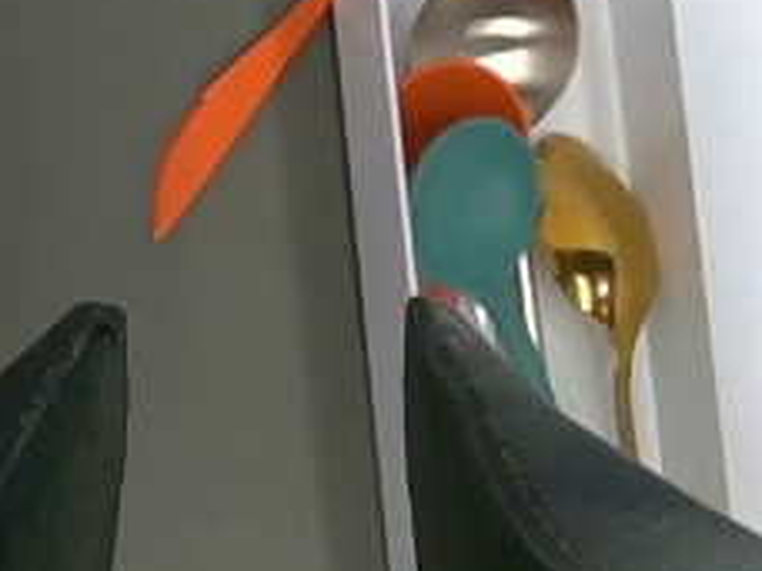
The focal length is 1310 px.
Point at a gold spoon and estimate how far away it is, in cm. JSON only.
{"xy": [596, 238], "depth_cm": 34.2}
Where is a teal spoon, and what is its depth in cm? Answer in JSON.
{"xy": [476, 198], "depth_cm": 31.7}
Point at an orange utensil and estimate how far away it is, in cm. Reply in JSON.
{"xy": [252, 81], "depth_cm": 34.2}
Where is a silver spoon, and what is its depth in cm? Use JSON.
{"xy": [496, 15], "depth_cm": 32.6}
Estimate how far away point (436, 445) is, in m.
0.115
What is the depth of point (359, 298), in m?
0.343
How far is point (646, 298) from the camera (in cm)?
34.2
